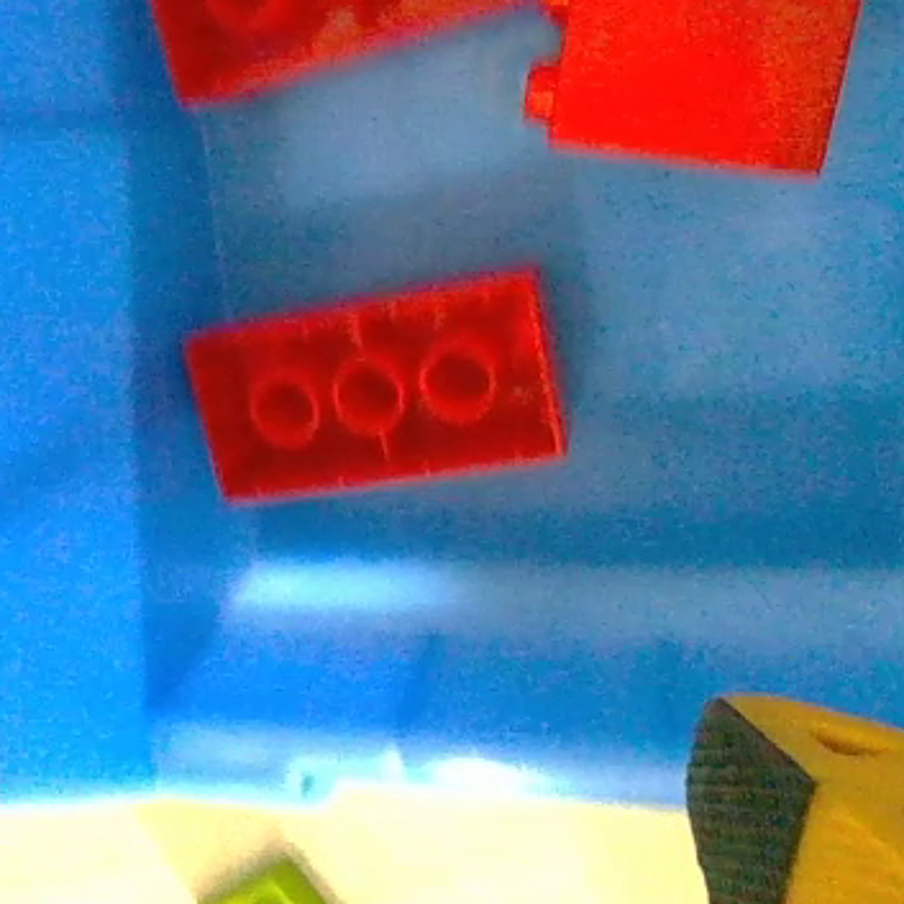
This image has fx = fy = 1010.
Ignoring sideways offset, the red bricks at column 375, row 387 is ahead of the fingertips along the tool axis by 9.2 centimeters.
